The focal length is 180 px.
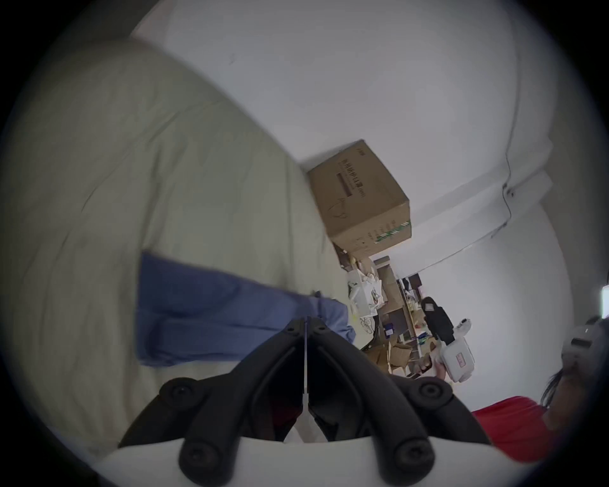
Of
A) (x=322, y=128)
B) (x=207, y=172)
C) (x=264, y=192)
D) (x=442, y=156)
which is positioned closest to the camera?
(x=207, y=172)

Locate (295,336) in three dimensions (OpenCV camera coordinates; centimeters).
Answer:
(-0.4, 4.5, 8.2)

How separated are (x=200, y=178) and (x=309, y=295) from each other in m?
0.409

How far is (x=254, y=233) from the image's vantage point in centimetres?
38.7

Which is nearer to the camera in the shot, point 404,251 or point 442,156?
point 442,156

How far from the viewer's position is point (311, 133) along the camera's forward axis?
3.339 feet

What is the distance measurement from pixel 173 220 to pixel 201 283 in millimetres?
101

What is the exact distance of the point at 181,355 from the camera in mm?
154

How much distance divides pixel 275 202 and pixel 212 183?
0.780 ft

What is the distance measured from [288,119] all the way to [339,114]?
31.5 centimetres

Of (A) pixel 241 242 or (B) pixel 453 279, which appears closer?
(A) pixel 241 242

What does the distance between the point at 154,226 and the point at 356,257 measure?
1335mm

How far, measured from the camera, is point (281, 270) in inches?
16.98

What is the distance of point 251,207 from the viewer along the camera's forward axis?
40.9 centimetres

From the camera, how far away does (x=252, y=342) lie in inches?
10.20

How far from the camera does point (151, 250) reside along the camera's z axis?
6.79 inches

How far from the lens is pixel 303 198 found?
32.18 inches

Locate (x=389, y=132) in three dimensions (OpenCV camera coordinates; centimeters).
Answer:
(60.9, -80.3, 104.0)

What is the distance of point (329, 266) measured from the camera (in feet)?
2.602

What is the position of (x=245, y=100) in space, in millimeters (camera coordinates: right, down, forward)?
(-273, -667, 630)

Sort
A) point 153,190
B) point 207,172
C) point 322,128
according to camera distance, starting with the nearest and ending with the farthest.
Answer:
point 153,190, point 207,172, point 322,128

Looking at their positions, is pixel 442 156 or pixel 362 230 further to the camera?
pixel 442 156

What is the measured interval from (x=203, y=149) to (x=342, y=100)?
36.37 inches
